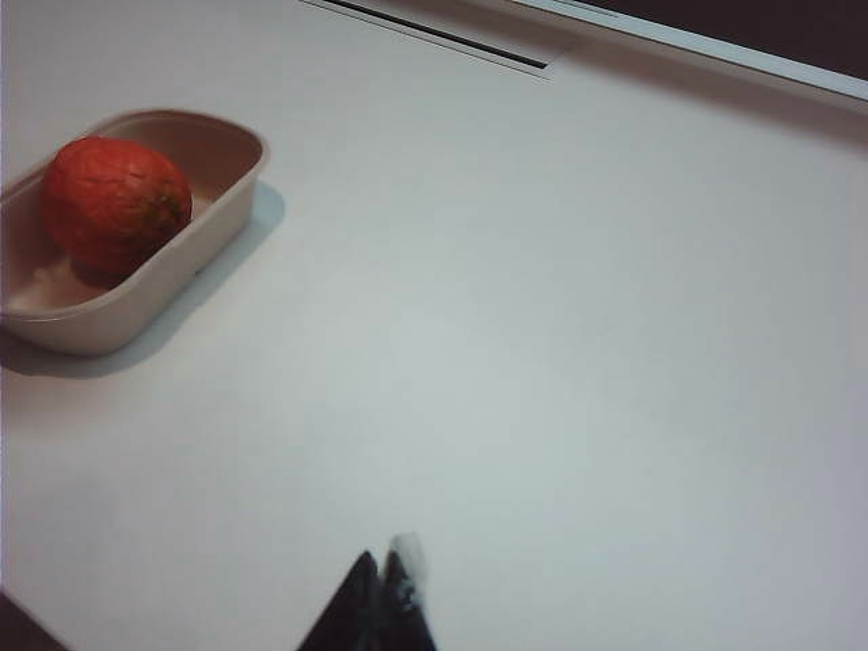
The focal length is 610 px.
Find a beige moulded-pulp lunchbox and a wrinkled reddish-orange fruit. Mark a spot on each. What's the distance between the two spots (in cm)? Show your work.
Beige moulded-pulp lunchbox: pixel (209, 145), depth ~ 40.5 cm
Wrinkled reddish-orange fruit: pixel (115, 197), depth ~ 31.6 cm
Difference in the image plane ~ 5.4 cm
Depth difference = 40.5 - 31.6 = 8.9 cm
Straight-line distance = sqrt(difference in the image plane**2 + depth difference**2) = sqrt(5.4**2 + 8.9**2) = 10.4 cm
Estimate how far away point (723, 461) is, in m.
0.31
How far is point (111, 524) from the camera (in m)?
0.26
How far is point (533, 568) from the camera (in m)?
0.26
